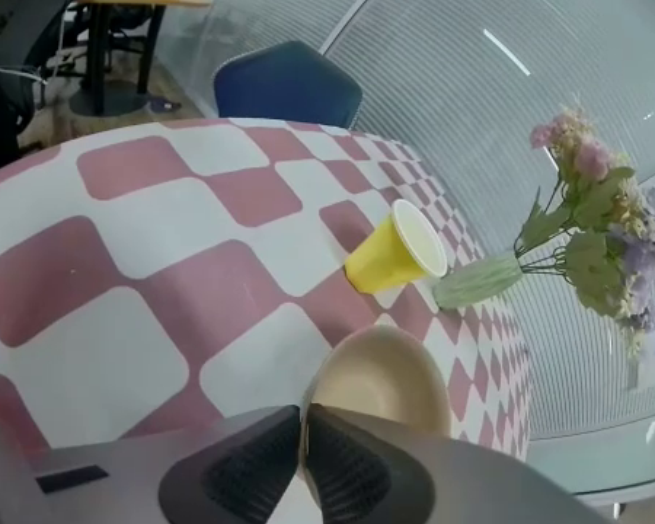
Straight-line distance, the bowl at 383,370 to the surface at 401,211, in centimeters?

They're about 13.1 centimeters apart.

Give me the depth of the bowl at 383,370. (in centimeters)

Its depth is about 14.2 centimeters.

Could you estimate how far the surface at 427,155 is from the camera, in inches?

31.7 inches from the camera.

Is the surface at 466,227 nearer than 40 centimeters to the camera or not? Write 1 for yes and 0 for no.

0

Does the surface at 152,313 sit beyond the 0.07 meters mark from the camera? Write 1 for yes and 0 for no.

1

